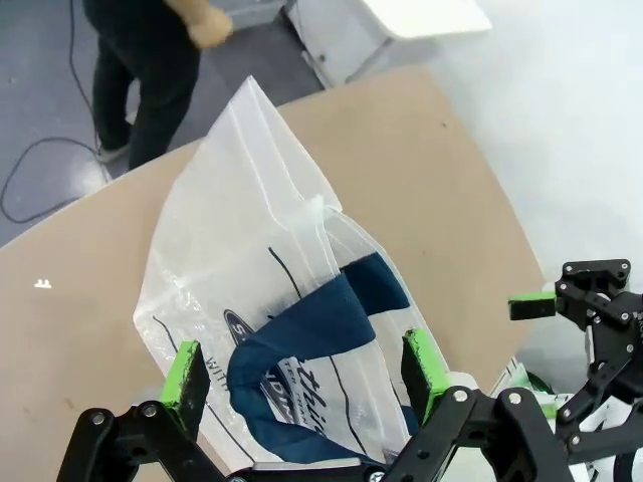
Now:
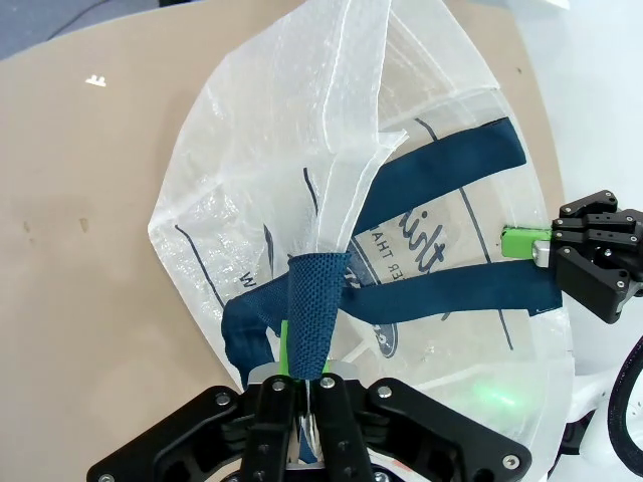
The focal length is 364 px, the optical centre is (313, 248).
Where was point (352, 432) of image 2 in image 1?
on the gripper
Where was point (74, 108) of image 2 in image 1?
[28, 314]
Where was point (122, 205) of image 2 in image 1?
[89, 387]
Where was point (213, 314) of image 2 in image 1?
hidden
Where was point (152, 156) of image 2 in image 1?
[101, 341]
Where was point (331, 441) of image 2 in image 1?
on the gripper
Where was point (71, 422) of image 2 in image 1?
out of view
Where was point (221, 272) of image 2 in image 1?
hidden
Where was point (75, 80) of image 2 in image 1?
[21, 288]
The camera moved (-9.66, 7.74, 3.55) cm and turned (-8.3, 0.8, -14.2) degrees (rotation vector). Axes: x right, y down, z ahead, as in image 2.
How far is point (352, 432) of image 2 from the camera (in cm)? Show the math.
Same point in image 1: it moves with the camera, so can't triangulate
Depth ~ 8.3 cm
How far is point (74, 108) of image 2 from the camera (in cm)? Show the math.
Same point in image 1: (28, 314)
Lens distortion: too large to triangulate
Depth ~ 26.9 cm
